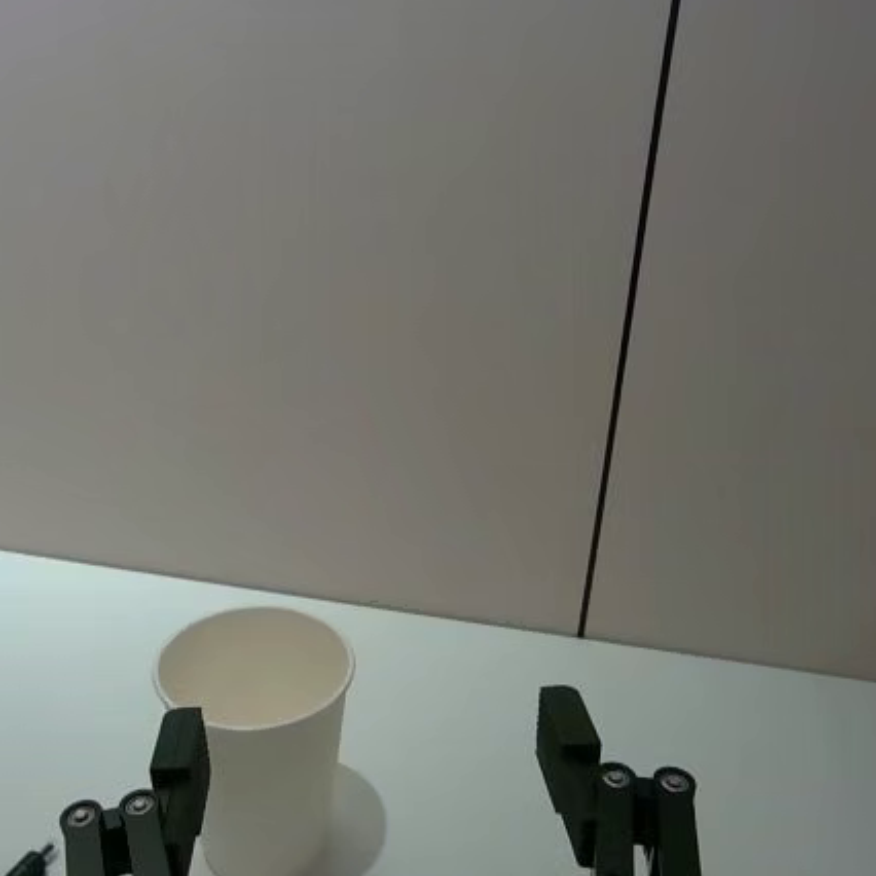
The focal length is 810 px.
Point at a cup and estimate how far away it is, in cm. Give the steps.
Location: (268, 673)
Opposite edges: (237, 610), (310, 863)
Span in pixels = √((310 − 237)² + (863 − 610)²) = 263 px
Physical span ≈ 12.5 cm
Depth = focal length × physical span / span in pixels = 810 × 12.5 / 263 = 38.5 cm
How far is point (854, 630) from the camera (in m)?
0.509
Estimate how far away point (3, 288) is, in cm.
56.0
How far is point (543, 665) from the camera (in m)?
0.539
